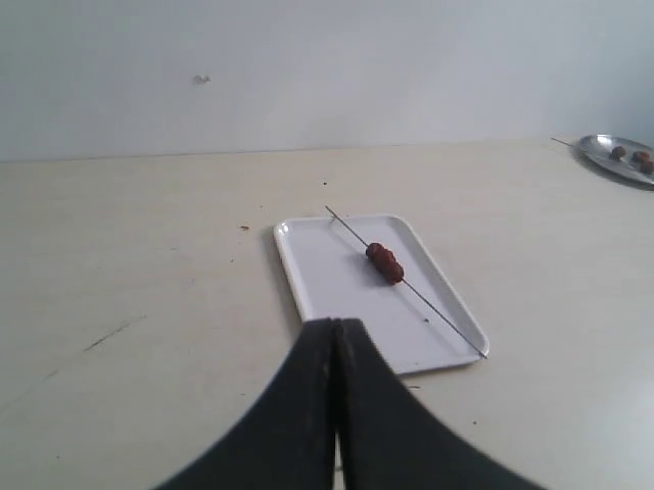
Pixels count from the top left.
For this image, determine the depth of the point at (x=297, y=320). It's about 54.4 centimetres away.
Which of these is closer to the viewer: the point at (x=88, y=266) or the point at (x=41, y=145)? I'd say the point at (x=88, y=266).
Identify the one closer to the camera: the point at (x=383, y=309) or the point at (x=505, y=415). The point at (x=505, y=415), by the look of it.
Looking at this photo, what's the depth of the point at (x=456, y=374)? Close to 51.8 centimetres.
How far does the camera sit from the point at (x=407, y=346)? The camera is 53.6 centimetres from the point at (x=407, y=346).
